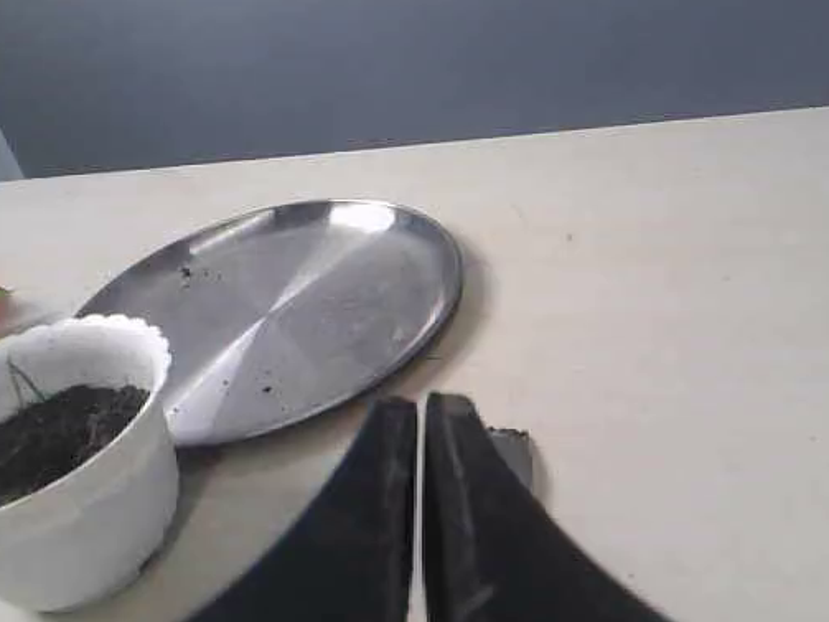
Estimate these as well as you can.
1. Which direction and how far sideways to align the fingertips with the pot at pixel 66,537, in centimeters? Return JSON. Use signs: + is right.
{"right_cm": -13.7}
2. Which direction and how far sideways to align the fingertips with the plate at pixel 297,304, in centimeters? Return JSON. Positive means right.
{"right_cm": -7.7}
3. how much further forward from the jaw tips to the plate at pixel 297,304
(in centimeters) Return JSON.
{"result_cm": 37.2}
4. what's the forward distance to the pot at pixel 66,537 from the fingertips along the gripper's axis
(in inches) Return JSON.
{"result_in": 6.2}
